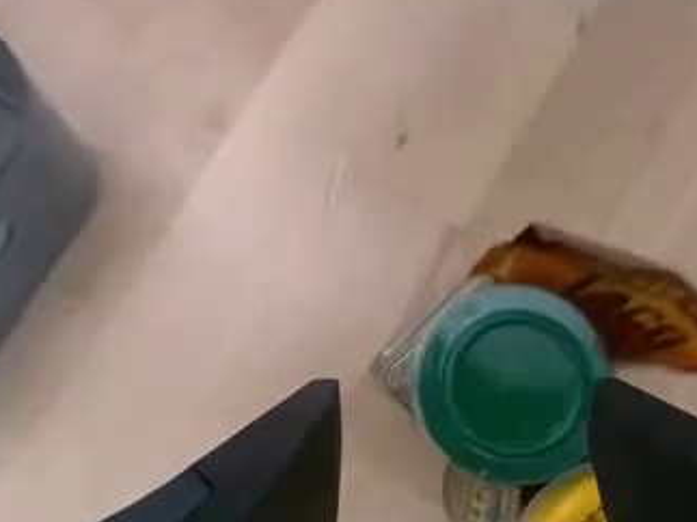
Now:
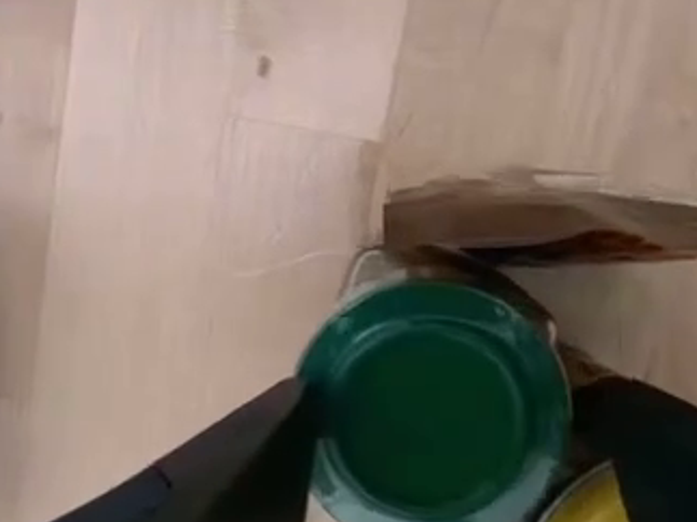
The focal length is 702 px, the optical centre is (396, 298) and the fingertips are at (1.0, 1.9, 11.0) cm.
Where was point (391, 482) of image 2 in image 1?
[475, 421]
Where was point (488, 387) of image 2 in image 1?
[549, 364]
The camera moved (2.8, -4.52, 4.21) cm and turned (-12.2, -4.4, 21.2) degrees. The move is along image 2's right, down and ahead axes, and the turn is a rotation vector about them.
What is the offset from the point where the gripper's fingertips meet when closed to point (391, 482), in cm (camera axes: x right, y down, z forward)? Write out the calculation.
In image 1: (475, 421)
Lens distortion: small
Corrected for the turn = (475, 421) rotated by (12.2, 4.4, -21.2) degrees = (540, 227)
Parallax in y = 227 - 482 = -255 px
Pixels from centre = 227 - 298 = -71 px
Depth = (focal length × move down - pixels from centre × move ahead) / parallax = (702 × (-4.52) - (-71) × 4.21) / (-255) = (-3173.04 - (-298.91)) / (-255) = -2874.13 / (-255) = 11.3 cm
Right of the camera = (x - centre x) × depth / focal length = (391 - 396) × 11.3 / 702 = -0.1 cm
Down from the camera = (y - centre y) × depth / focal length = (482 - 298) × 11.3 / 702 = 3.0 cm
From the fingertips = (right, down, depth) - fingertips = (-0.1, 3.0, 11.3) - (1.0, 1.9, 11.0) = (-1.1, 1.1, 0.3) cm
Would the fingertips close on that exact spot? maybe
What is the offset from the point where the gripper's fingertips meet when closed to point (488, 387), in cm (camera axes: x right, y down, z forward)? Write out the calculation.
In image 1: (549, 364)
Lens distortion: small
Corrected for the turn = (549, 364) rotated by (12.2, 4.4, -21.2) degrees = (594, 145)
Parallax in y = 145 - 387 = -242 px
Pixels from centre = 145 - 298 = -153 px
Depth = (focal length × move down - pixels from centre × move ahead) / parallax = (702 × (-4.52) - (-153) × 4.21) / (-242) = (-3173.04 - (-644.13)) / (-242) = -2528.91 / (-242) = 10.5 cm
Right of the camera = (x - centre x) × depth / focal length = (488 - 396) × 10.5 / 702 = 1.4 cm
Down from the camera = (y - centre y) × depth / focal length = (387 - 298) × 10.5 / 702 = 1.3 cm
From the fingertips = (right, down, depth) - fingertips = (1.4, 1.3, 10.5) - (1.0, 1.9, 11.0) = (0.4, -0.6, -0.5) cm
Would the fingertips close on that exact spot? yes
